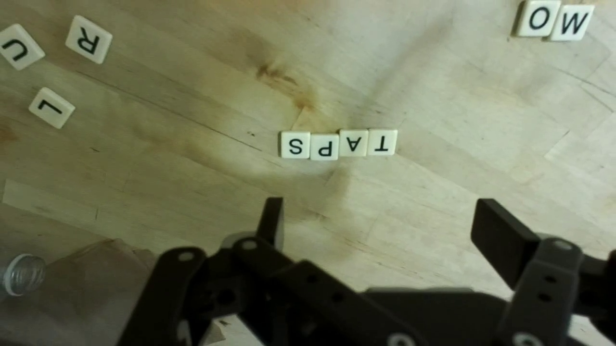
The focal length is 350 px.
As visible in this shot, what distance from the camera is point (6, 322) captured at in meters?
0.304

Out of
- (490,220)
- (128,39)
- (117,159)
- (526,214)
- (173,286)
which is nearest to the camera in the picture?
(173,286)

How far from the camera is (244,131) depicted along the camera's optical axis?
0.744 feet

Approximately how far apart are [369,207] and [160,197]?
0.151 m

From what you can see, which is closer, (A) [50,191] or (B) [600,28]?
(B) [600,28]

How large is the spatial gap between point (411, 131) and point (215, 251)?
0.174 meters

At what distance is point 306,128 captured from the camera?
227 mm

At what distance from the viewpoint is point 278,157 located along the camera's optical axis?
0.238 meters

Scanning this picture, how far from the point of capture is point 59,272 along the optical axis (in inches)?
11.00

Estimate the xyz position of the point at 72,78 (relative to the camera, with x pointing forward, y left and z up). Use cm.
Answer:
(20.4, 13.7, 5.5)

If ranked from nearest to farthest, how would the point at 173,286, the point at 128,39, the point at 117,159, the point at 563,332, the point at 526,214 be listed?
the point at 563,332 → the point at 173,286 → the point at 128,39 → the point at 117,159 → the point at 526,214

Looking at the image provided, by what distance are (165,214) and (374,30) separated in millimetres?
190

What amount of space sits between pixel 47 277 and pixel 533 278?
0.332 m

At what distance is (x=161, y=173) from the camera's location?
0.788ft

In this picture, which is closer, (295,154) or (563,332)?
(563,332)

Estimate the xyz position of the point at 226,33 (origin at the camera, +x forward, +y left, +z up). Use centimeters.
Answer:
(19.5, 4.6, 7.8)

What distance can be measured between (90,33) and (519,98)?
0.253m

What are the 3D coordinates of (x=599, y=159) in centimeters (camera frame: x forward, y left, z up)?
(25.0, -20.5, 1.0)

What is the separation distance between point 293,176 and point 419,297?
162mm

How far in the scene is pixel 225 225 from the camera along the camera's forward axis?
0.267 meters

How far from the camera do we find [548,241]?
0.117m

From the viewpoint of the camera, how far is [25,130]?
21.9 centimetres

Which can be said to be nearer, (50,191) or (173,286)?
(173,286)
